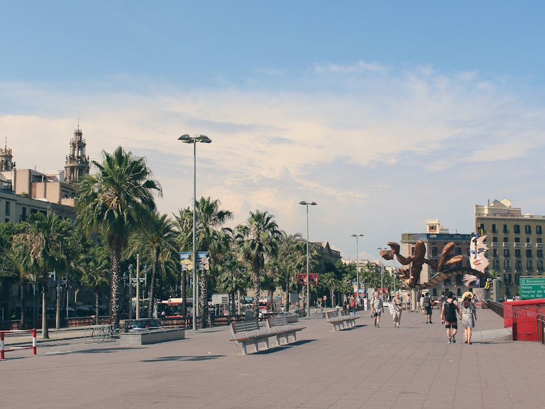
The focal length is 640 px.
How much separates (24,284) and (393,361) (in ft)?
158

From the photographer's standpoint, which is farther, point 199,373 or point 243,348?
point 243,348

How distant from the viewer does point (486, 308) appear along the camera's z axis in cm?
7305

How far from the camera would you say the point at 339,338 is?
2520 centimetres

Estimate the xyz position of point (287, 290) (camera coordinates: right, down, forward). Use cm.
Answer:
(180, 1052, 7819)

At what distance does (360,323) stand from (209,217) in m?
13.8

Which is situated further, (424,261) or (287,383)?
(424,261)

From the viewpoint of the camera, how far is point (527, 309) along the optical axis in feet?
72.3

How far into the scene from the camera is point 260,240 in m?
56.2

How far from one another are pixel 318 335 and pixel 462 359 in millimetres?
11604

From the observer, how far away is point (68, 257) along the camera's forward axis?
1614 inches

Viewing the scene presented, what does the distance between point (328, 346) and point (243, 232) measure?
3507 centimetres

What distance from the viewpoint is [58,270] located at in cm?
3857

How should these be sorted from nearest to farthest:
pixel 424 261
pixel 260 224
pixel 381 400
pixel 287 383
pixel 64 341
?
pixel 381 400 → pixel 287 383 → pixel 64 341 → pixel 260 224 → pixel 424 261

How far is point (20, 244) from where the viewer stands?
3904 centimetres

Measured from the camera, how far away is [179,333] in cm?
2742

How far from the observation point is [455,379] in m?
12.9

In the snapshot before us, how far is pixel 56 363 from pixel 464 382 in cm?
1129

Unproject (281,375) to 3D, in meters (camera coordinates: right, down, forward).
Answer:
(0.19, 3.70, 13.80)

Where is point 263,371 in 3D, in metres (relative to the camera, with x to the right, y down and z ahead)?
(-0.21, 3.83, 14.63)

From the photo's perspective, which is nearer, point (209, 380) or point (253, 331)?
point (209, 380)

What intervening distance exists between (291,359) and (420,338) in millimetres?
9691

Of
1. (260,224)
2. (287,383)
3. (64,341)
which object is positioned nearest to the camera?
(287,383)
